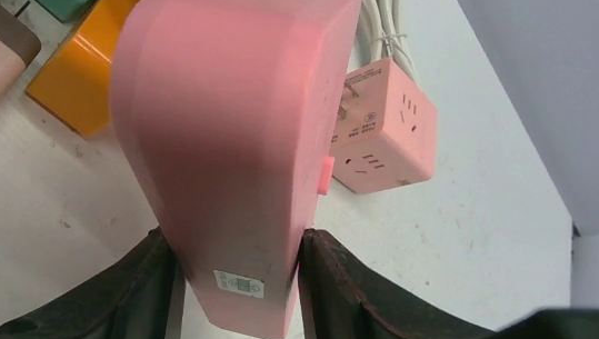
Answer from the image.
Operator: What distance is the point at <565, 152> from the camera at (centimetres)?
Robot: Depth: 73.9 centimetres.
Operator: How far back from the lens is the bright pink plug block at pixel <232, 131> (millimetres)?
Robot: Close to 74 millimetres.
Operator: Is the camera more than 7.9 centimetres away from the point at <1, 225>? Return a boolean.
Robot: true
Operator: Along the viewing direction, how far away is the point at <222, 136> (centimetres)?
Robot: Somewhere near 7.5 centimetres.
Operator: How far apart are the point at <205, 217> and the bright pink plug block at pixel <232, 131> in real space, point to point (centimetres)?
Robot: Approximately 3.0 centimetres.
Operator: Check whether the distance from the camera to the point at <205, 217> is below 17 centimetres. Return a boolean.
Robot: true
